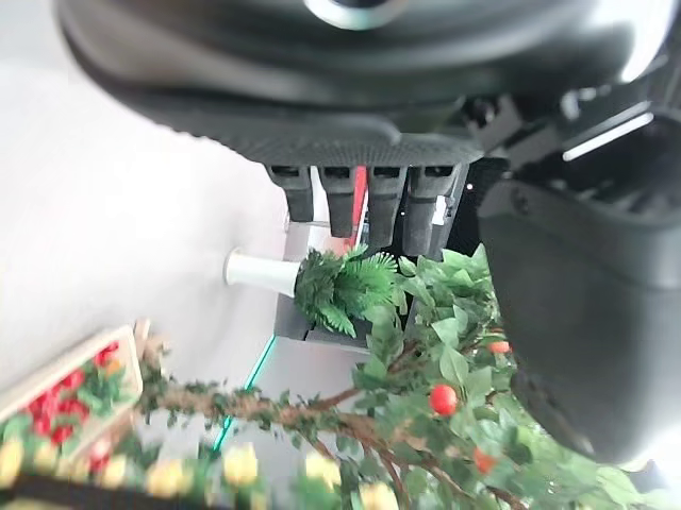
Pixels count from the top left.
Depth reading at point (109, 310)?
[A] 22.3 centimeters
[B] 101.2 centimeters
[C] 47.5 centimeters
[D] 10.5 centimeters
[B] 101.2 centimeters

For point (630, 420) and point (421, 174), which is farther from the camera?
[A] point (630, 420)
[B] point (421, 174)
[B] point (421, 174)

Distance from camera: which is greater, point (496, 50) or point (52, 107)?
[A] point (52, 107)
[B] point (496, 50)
[A] point (52, 107)

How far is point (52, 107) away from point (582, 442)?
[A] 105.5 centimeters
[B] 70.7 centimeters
[A] 105.5 centimeters

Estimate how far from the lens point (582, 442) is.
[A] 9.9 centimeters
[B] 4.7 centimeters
[A] 9.9 centimeters

